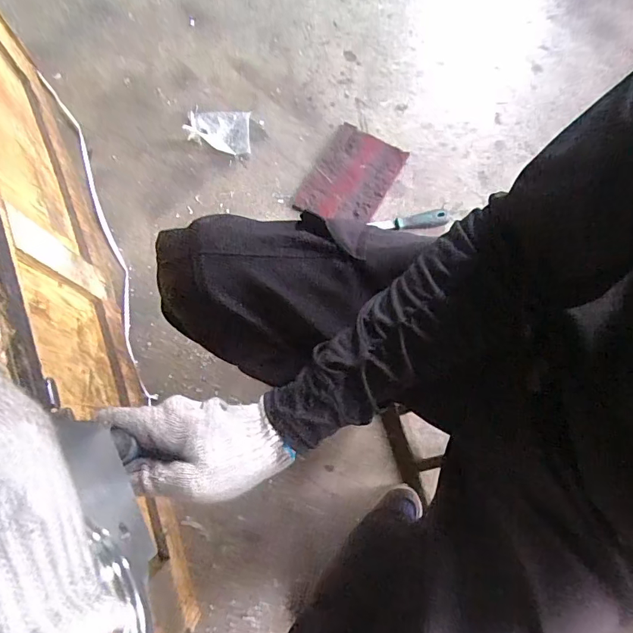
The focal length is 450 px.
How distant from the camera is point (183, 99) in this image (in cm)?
92.4

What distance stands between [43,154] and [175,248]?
584 mm

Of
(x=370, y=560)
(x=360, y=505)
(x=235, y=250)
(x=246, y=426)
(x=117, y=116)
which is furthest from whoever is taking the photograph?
(x=117, y=116)

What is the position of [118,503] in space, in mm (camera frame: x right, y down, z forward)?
(-110, 103, 249)

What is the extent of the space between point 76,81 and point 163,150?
24.6 cm

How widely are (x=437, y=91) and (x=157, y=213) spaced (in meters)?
0.606

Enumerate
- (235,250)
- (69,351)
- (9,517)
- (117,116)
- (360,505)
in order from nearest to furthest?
(9,517) → (235,250) → (69,351) → (360,505) → (117,116)

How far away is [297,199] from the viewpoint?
0.863 meters

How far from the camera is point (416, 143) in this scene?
0.892 m

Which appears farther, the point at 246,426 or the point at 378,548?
the point at 378,548

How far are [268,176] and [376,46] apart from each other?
36.3 centimetres

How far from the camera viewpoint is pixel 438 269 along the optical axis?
333 mm

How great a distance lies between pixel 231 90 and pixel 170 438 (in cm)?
82.0

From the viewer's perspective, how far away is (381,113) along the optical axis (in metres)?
0.907

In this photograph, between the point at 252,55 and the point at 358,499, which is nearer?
the point at 358,499

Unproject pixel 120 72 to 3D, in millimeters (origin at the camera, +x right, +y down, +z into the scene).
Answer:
(-413, -514, 946)

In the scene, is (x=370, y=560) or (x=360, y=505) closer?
(x=370, y=560)

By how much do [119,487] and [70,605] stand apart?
0.502ft

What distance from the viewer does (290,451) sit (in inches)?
12.78

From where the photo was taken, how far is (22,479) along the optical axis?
12.3 cm

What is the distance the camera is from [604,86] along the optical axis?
878 mm

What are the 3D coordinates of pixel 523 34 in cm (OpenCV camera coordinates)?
(41.1, -56.0, 89.4)

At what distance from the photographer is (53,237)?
65.7 centimetres
